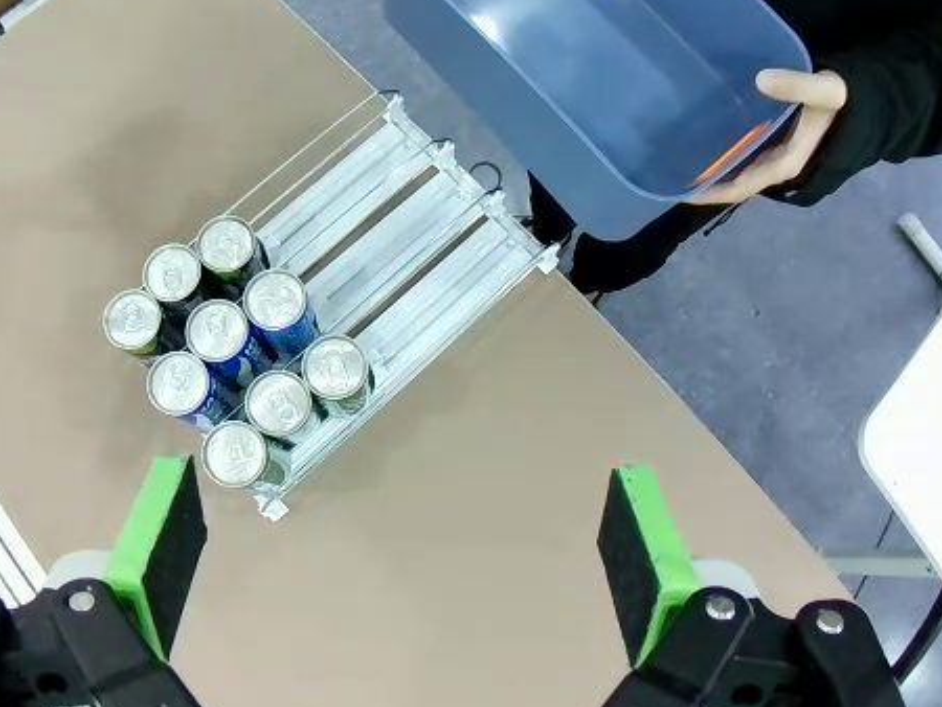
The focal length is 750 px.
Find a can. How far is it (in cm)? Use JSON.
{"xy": [239, 459], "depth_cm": 56.2}
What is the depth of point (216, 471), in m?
0.560
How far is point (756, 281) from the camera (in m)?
1.728
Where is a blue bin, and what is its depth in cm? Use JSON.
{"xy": [585, 21], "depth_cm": 55.2}
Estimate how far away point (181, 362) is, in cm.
58.3
